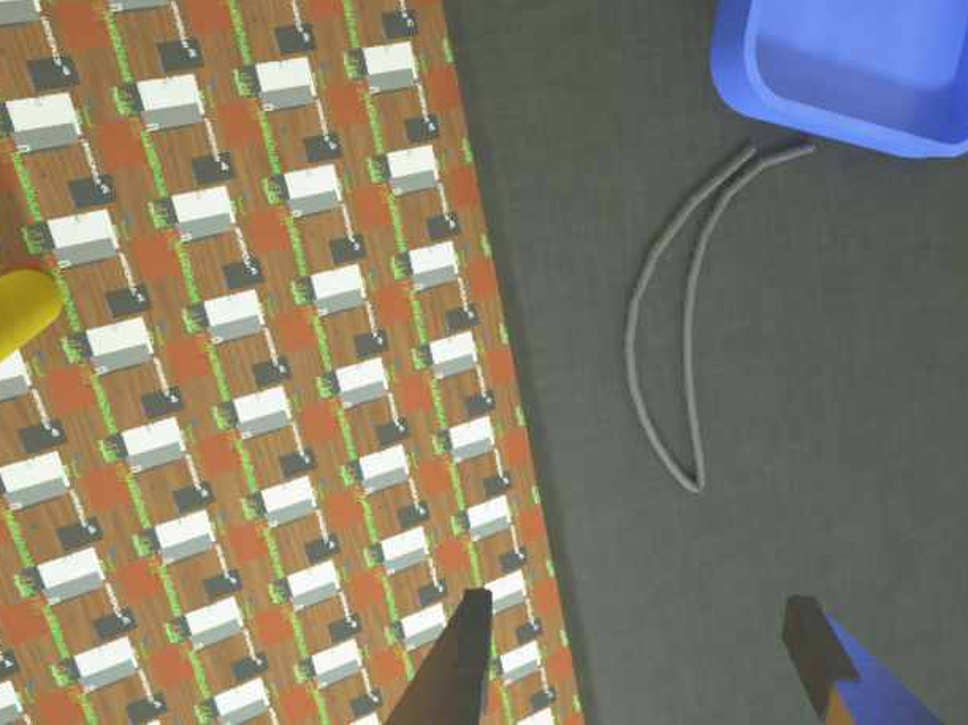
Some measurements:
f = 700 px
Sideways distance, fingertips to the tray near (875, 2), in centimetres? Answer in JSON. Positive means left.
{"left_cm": -16.6}

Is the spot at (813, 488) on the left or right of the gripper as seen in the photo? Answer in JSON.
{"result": "right"}

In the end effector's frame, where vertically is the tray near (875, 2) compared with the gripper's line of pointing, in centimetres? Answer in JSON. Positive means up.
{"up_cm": 15.1}

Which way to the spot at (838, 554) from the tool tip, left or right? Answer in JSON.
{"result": "right"}

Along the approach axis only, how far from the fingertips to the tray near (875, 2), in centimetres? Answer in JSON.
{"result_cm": 29.6}

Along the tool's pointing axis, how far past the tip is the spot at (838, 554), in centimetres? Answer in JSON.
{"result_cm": 26.3}

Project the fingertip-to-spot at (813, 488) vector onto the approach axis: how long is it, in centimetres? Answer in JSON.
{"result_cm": 25.9}

